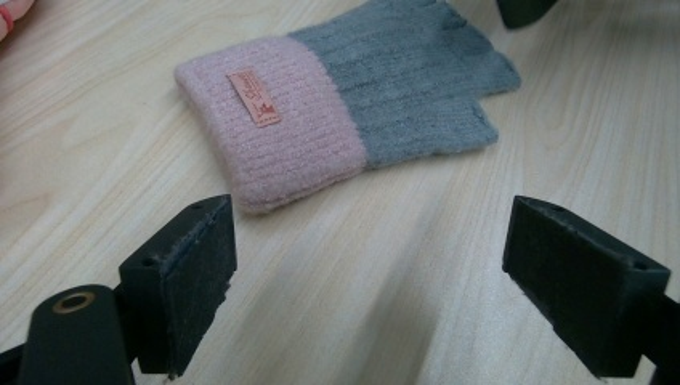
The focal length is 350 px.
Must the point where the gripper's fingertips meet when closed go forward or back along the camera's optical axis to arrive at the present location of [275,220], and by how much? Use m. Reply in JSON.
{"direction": "forward", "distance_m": 0.021}

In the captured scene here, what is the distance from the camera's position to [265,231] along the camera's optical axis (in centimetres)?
13.1

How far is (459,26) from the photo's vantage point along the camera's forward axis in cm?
19.0

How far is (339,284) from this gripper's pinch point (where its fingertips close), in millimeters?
31

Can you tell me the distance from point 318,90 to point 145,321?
0.11 metres

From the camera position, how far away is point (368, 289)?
4.88 inches

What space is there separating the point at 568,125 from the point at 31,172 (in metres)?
0.24

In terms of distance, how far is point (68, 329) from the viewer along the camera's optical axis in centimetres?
5.3

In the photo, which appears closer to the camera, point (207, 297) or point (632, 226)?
point (207, 297)

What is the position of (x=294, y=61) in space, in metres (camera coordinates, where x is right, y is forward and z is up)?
(-0.019, 0.151, 0.057)

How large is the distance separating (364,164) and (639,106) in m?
0.16

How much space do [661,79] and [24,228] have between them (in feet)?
1.05

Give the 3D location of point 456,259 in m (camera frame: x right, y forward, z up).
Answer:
(0.045, 0.133, -0.026)

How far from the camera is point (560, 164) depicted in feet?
0.53

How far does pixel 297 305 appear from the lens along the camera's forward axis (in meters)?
0.12

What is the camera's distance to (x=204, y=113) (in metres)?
0.14

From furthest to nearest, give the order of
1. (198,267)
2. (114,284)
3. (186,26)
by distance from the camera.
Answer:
(186,26) > (114,284) > (198,267)

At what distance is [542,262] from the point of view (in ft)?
0.26

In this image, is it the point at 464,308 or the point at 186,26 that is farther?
the point at 186,26

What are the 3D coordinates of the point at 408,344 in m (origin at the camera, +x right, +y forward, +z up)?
(0.023, 0.116, -0.051)

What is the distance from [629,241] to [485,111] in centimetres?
8.4

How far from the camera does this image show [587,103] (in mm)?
185

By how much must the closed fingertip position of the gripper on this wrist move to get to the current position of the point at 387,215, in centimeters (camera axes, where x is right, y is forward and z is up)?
(0.9, 2.7, -0.3)

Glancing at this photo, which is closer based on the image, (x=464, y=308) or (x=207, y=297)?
(x=207, y=297)

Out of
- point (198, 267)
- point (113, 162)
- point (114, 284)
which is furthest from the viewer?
point (113, 162)

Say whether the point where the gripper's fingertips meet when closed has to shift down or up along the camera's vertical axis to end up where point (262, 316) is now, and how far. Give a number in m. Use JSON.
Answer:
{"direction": "down", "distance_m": 0.035}

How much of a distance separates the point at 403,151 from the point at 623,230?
10.1 cm
